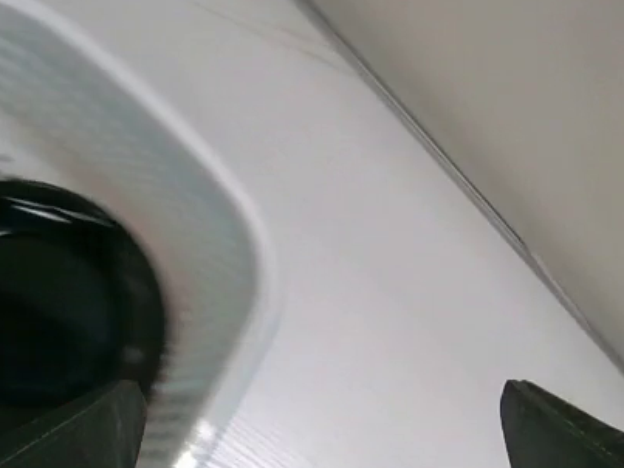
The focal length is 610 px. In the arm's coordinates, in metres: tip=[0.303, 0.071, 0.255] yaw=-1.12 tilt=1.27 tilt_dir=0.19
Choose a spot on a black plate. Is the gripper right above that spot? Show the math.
Black plate: at (17, 301)
Spot straight below the gripper: (46, 456)
Error right in the picture: about -0.031 m
Error up in the picture: about 0.077 m
Picture right, in the arm's axes = (cos(yaw), sin(yaw)) = (cos(-1.12), sin(-1.12)) = (0.436, -0.900)
Picture up, in the arm's axes = (-sin(yaw), cos(yaw)) = (0.900, 0.436)
Move = error right * picture right + error up * picture up = -0.031 * (0.436, -0.900) + 0.077 * (0.900, 0.436) = (0.056, 0.061) m
Target = tip + move = (0.303, 0.071) + (0.056, 0.061) = (0.359, 0.132) m
Length of the move = sqrt(0.056^2 + 0.061^2) = 0.083 m
Lined up (within 0.02 m)? 0.083 >= 0.02, so no
